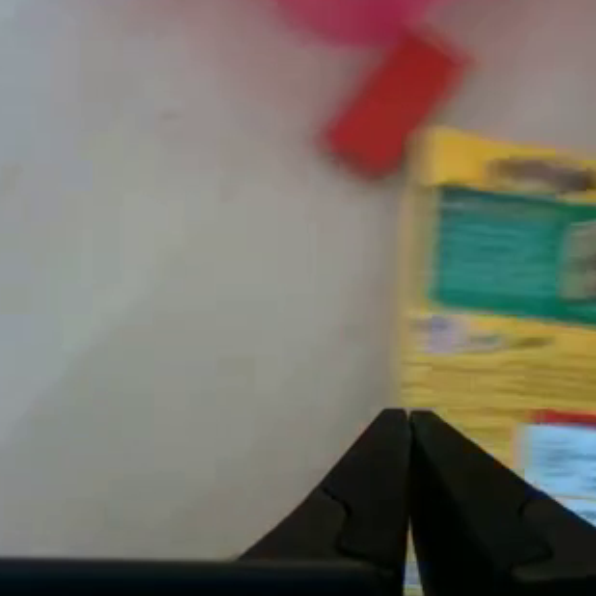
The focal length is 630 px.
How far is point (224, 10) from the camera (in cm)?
18.7
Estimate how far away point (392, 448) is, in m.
0.087
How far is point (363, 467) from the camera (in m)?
0.080
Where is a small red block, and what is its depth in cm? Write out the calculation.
Location: (419, 72)
Edges: (366, 81), (422, 121)
Size in the image = sqrt((422 - 366)^2 + (121 - 81)^2) = 69 px
Physical size: about 2.1 cm
Distance = focal length * physical size / size in the image = 630 * 2.1 / 69 = 19.2 cm
